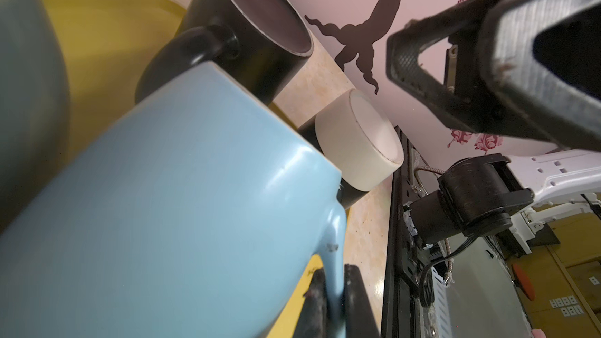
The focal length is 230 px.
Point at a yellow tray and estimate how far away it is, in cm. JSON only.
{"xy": [113, 29], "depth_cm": 17.1}
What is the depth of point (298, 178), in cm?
6.1
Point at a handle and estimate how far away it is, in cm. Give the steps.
Pixel: (203, 43)
Opposite edges: (141, 76), (233, 33)
Size in pixels = √((233 − 141)² + (76 − 33)²) = 102 px
Actual size ≈ 5.1 cm
Distance from the camera = focal length × actual size ÷ size in pixels = 230 × 5.1 ÷ 102 = 11.5 cm
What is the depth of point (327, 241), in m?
0.074
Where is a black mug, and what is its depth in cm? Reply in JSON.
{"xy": [242, 29], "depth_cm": 13.3}
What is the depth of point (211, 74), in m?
0.063
